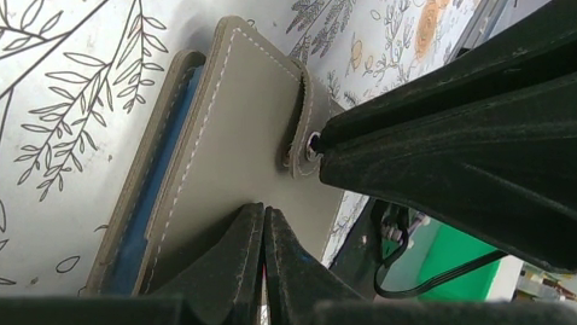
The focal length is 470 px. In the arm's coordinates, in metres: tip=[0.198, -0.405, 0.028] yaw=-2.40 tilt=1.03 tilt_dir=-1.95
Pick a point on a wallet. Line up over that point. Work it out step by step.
Wallet: pixel (240, 111)
Spot straight below the gripper: (221, 200)
Offset right in the picture ≈ -0.008 m (measured in the arm's xy plane; from this camera angle, the point appears right of the landing spot)
Offset up in the picture ≈ 0.037 m
Picture right, in the arm's axes = (cos(yaw), sin(yaw)) = (cos(-2.40), sin(-2.40)) = (-0.737, -0.675)
Picture up, in the arm's axes = (-sin(yaw), cos(yaw)) = (0.675, -0.737)
Move = offset right × picture right + offset up × picture up = -0.008 × (-0.737, -0.675) + 0.037 × (0.675, -0.737) = (0.031, -0.022) m
Target = tip + move = (0.198, -0.405) + (0.031, -0.022) = (0.229, -0.427) m
Length of the move = √(0.031² + (-0.022)²) = 0.038 m
Lined up before moving (within 0.02 m)? 0.038 ≥ 0.02, so no
